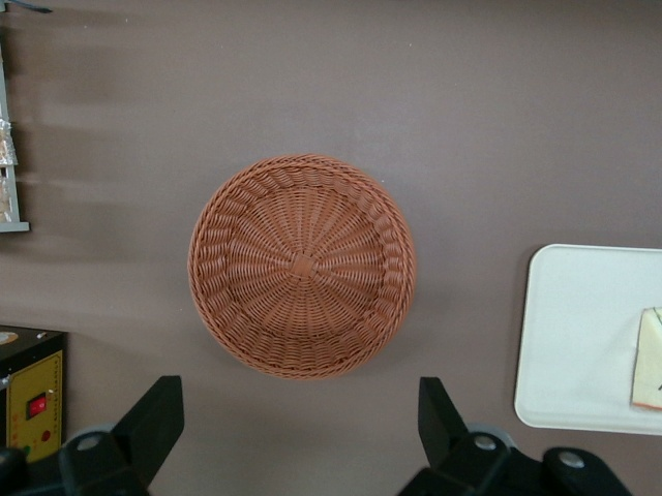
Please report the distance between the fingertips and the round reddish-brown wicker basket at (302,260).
about 400 mm

